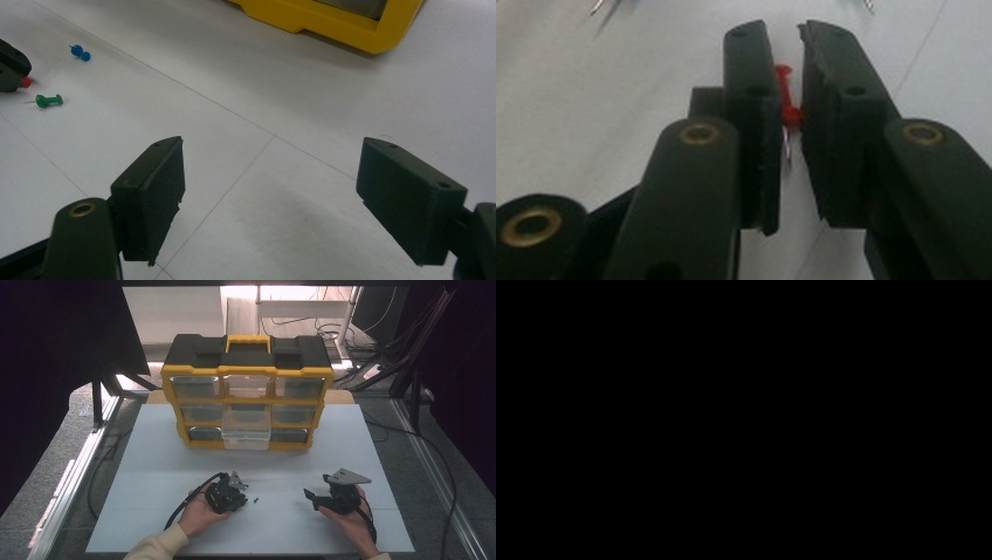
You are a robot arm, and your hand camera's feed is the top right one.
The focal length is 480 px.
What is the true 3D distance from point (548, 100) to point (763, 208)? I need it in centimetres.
5.7 cm.
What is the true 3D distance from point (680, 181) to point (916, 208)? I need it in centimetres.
3.2 cm.
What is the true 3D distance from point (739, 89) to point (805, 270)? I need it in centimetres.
4.6 cm.
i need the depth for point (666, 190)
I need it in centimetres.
6.5 cm.
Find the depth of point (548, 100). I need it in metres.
0.109 m.
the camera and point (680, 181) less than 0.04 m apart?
Nope.
